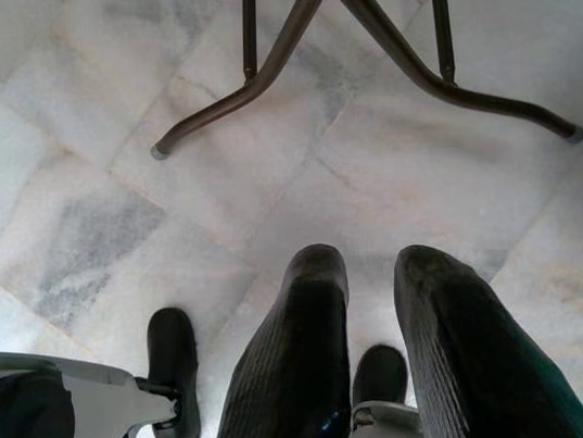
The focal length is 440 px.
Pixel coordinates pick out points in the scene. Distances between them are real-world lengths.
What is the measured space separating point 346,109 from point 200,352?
1.430ft

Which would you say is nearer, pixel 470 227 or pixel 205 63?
pixel 470 227

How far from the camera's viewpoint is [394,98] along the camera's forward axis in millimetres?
685

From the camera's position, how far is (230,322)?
661mm

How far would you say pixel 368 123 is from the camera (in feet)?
2.246

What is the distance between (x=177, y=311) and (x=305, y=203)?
0.254 metres

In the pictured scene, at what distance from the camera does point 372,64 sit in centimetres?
70.0

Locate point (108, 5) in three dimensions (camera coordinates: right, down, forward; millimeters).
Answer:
(-333, -386, 816)

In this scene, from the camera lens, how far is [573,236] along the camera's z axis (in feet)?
2.013

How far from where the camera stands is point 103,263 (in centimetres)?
71.3

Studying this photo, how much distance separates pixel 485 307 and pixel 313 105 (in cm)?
66.5

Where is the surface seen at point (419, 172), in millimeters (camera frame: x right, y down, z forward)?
(193, -70, 660)

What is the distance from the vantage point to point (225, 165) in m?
0.711

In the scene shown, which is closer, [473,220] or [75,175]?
[473,220]

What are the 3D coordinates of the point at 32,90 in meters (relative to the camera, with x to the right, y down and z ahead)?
(-0.465, -0.230, 0.808)

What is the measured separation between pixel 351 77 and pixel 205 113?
0.244 meters

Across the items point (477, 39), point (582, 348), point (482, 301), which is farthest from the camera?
point (477, 39)

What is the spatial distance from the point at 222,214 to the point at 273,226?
0.277 ft

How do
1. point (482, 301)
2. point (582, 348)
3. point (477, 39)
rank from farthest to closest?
point (477, 39)
point (582, 348)
point (482, 301)

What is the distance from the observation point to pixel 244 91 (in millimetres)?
563

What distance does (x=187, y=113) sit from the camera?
2.426 feet

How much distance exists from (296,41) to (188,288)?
397 mm

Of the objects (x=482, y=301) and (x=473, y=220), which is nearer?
(x=482, y=301)
